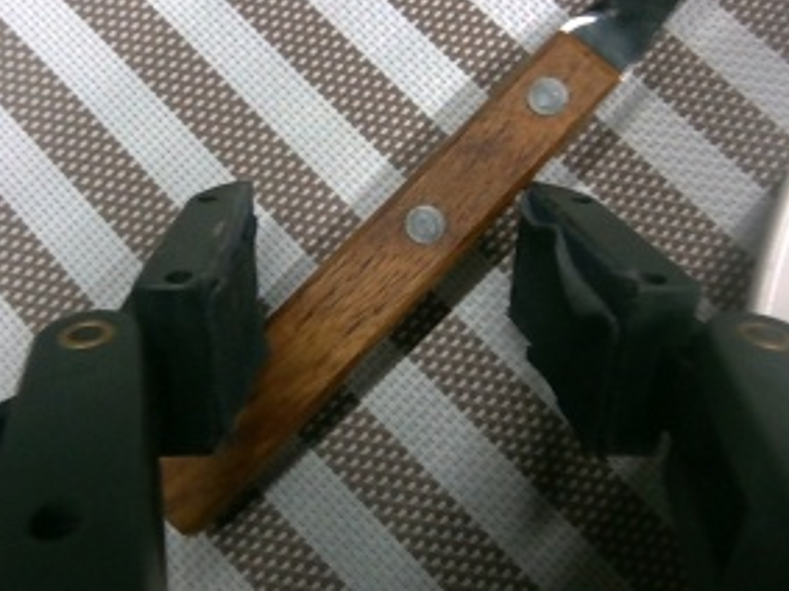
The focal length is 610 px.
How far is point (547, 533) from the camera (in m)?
0.10
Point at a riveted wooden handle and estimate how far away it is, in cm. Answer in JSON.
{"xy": [338, 316], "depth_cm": 10.1}
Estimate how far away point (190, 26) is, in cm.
11.6
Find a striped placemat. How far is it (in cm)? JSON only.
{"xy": [26, 76], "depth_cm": 11.5}
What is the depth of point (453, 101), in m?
0.11
